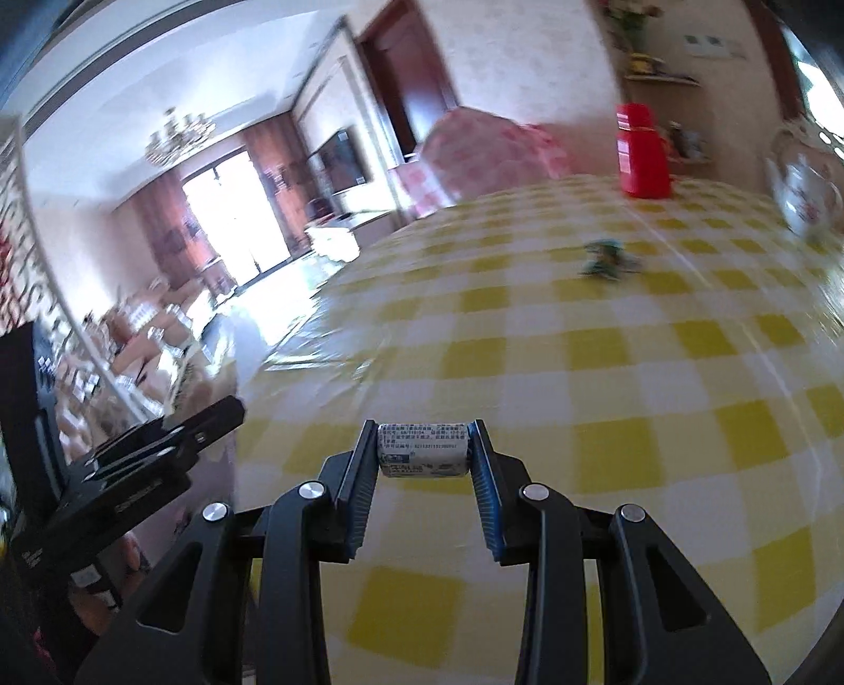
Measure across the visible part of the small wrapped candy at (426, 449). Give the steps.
Real span ~ 1.9 cm
Edges: (426, 423), (427, 478)
Apparent span = sqrt((427 - 426)**2 + (478 - 423)**2) = 55 px
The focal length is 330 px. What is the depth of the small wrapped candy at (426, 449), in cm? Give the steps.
Depth = focal length * real span / apparent span = 330 * 1.9 / 55 = 11.4 cm
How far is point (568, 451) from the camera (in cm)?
19.0
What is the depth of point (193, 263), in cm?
409.3
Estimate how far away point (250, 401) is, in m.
0.36
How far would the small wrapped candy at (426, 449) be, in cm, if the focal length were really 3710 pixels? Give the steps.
Depth = focal length * real span / apparent span = 3710 * 1.9 / 55 = 128.2 cm
